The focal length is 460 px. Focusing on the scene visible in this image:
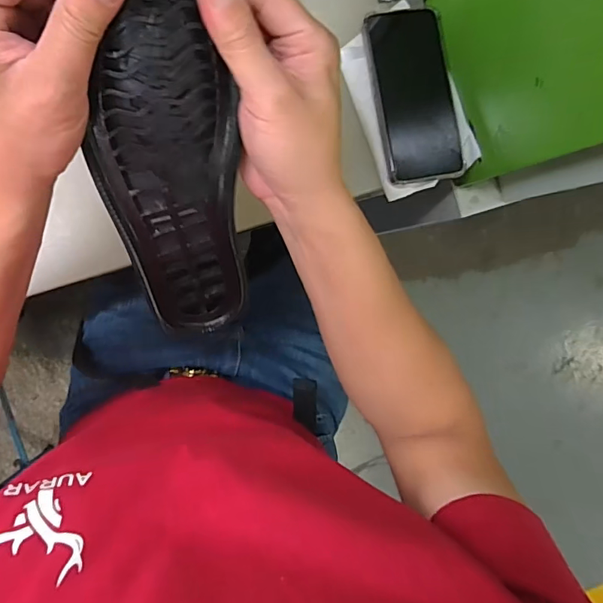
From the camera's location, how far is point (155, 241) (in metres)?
0.302

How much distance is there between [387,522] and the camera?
0.947 ft

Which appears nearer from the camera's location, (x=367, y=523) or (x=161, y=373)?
(x=367, y=523)

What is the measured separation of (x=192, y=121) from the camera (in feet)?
0.863

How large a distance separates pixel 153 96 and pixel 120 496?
0.756 ft

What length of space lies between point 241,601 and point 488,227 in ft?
4.160

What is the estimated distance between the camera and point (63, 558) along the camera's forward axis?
226mm

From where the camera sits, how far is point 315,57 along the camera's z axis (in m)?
0.260

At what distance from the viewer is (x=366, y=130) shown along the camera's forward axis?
45.3 centimetres

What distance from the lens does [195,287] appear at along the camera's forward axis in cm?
34.1

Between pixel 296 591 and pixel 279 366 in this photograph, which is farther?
pixel 279 366

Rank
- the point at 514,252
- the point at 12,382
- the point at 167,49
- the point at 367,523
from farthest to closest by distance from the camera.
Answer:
the point at 514,252 > the point at 12,382 > the point at 367,523 > the point at 167,49

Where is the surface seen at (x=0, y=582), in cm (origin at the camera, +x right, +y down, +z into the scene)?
(-14.1, 13.1, 20.5)

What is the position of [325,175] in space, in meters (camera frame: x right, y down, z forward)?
(0.012, -0.076, 0.277)

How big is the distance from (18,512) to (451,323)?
1.314 metres

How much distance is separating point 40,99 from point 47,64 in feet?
0.056

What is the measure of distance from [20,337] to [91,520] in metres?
0.981

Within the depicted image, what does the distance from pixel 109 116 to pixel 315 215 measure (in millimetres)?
135

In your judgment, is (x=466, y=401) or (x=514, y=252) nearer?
(x=466, y=401)

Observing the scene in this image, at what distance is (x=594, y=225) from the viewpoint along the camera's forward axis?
135.8 centimetres

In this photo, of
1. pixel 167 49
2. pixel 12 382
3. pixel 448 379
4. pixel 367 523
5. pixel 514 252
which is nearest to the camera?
pixel 167 49

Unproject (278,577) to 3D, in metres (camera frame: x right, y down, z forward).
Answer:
(-0.014, 0.141, 0.245)

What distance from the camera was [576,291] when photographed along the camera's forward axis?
4.600 ft
